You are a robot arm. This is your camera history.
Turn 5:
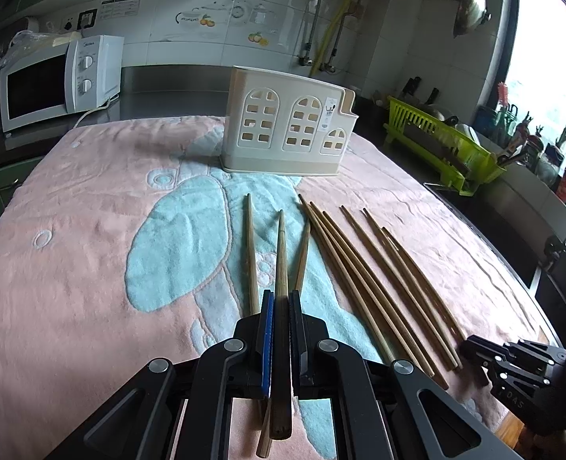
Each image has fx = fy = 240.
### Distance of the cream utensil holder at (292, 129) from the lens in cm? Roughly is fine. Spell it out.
Thirty-one centimetres

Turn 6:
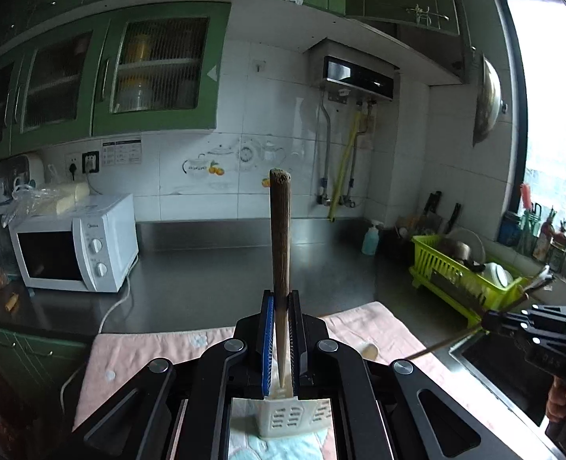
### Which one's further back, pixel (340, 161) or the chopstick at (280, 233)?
Pixel (340, 161)

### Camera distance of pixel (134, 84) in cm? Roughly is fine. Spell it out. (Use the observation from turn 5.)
Seventy-five centimetres

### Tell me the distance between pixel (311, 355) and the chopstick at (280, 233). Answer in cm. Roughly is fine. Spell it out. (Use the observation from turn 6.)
Five centimetres

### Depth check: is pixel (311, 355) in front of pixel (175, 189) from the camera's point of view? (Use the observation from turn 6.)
Yep

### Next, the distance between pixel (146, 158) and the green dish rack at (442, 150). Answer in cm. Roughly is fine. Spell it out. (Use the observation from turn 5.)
Seventy-nine centimetres

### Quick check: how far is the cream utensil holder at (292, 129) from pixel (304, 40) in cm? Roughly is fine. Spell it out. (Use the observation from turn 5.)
Ninety-eight centimetres

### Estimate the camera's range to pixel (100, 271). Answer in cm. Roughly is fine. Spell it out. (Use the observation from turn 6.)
Fifty-five centimetres

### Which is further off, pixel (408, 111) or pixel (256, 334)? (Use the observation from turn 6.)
Pixel (408, 111)

